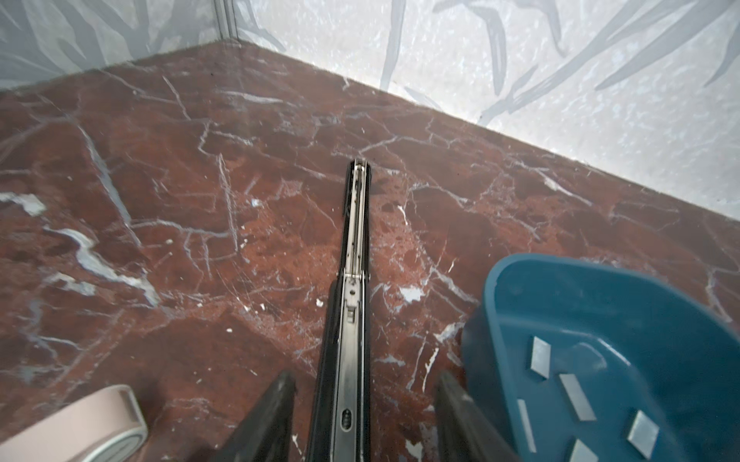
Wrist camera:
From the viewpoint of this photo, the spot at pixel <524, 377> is 0.187 m away.
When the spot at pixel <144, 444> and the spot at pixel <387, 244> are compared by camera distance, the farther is the spot at pixel <387, 244>.
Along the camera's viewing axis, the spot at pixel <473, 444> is 0.061 m out.
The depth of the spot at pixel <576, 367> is 0.196 m.
